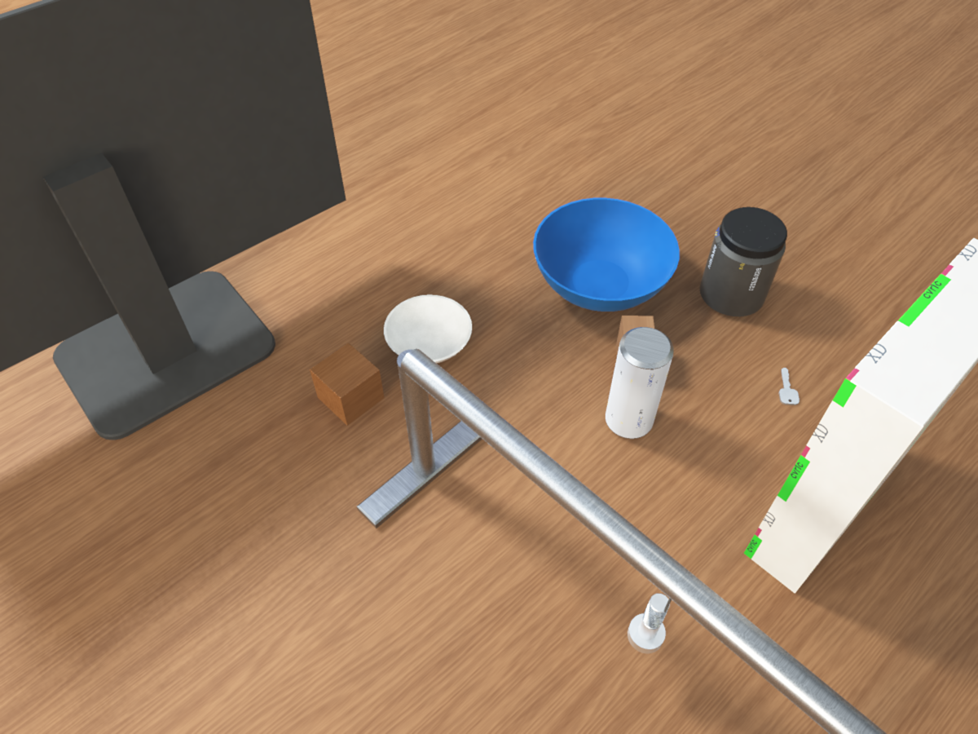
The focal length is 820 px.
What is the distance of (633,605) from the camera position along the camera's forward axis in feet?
2.563

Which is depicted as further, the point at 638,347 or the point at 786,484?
the point at 638,347

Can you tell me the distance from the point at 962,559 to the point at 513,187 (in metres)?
0.708

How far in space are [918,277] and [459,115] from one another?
684mm

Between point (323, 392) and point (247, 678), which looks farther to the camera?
point (323, 392)

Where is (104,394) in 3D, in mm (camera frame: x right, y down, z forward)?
(-433, 31, 920)

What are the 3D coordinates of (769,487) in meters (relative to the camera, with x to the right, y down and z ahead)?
(0.295, 0.126, 0.859)

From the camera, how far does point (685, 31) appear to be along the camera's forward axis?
139.1 centimetres

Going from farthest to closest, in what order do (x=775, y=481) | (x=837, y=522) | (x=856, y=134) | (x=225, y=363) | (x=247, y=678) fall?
1. (x=856, y=134)
2. (x=225, y=363)
3. (x=775, y=481)
4. (x=247, y=678)
5. (x=837, y=522)

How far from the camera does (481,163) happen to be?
3.870 feet

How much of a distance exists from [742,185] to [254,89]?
0.679m

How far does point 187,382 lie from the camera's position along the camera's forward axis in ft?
3.051

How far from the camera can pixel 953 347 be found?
23.47 inches

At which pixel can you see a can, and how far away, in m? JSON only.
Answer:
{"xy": [638, 382], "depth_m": 0.809}

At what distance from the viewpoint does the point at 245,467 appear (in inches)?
34.38

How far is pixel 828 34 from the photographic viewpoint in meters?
1.385

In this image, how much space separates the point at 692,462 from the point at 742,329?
0.205 metres

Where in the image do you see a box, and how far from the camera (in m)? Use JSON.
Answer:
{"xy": [873, 423], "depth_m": 0.586}

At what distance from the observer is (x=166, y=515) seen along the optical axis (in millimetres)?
840
